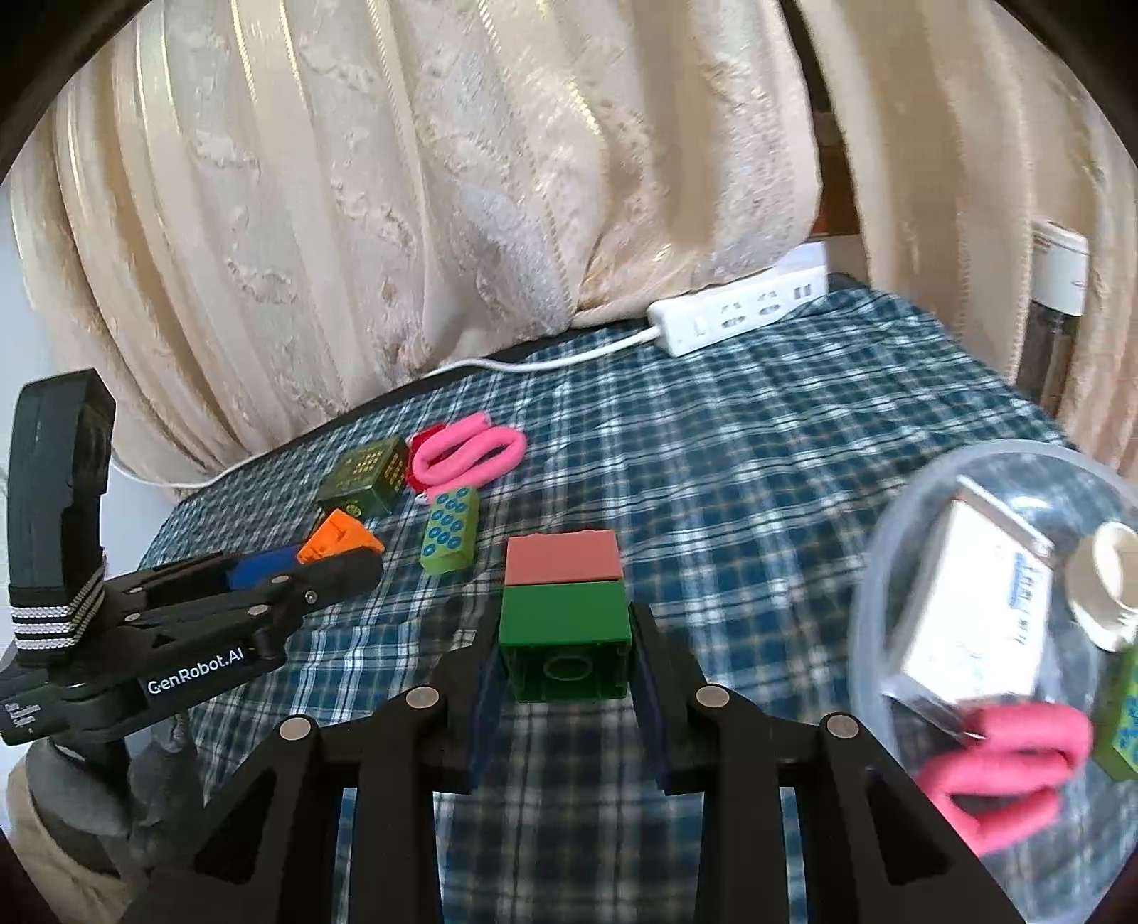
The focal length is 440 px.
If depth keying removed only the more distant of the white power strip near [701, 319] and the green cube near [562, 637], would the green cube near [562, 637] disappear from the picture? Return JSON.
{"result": "no"}
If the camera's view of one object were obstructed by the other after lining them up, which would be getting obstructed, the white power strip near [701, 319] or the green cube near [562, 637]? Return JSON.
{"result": "the white power strip"}
